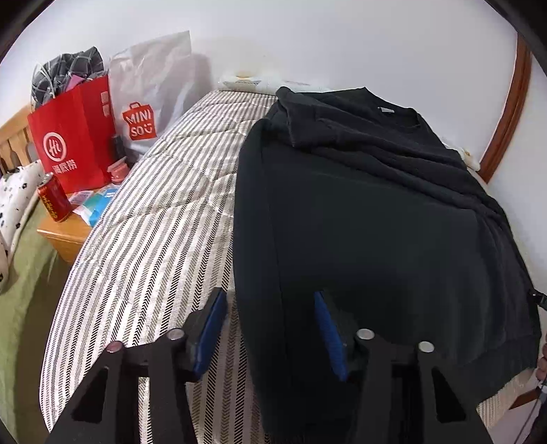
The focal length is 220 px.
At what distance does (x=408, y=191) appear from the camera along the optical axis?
222 millimetres

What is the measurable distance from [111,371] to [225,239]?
117mm

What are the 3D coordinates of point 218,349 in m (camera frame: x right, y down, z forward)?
(-0.030, 0.070, 0.101)

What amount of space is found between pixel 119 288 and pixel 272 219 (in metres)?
0.124

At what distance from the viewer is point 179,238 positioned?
0.148 metres

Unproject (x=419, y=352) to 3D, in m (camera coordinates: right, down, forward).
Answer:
(0.058, 0.050, 0.058)

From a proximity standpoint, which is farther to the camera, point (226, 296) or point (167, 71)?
point (167, 71)

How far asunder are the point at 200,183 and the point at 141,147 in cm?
38.6

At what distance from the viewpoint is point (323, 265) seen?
14.5cm

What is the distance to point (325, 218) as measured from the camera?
0.172 m

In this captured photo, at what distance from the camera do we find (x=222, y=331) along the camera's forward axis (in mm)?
108

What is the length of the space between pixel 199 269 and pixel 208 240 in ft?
0.083

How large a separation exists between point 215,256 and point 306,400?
10.8 centimetres

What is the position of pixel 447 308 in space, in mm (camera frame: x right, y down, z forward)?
(146, 69, 125)

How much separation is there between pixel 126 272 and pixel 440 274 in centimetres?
25.1

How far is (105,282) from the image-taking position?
0.111 m

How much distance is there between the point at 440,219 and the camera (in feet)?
0.632

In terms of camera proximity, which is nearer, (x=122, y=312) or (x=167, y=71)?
(x=122, y=312)

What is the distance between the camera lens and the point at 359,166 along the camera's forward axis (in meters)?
0.237

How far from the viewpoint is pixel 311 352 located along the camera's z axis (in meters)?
0.104

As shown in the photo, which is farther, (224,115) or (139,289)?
(224,115)

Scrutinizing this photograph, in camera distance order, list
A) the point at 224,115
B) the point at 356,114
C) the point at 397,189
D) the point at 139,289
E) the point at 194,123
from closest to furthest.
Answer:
1. the point at 139,289
2. the point at 397,189
3. the point at 194,123
4. the point at 224,115
5. the point at 356,114

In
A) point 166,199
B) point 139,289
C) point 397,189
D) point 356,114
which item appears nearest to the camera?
point 139,289
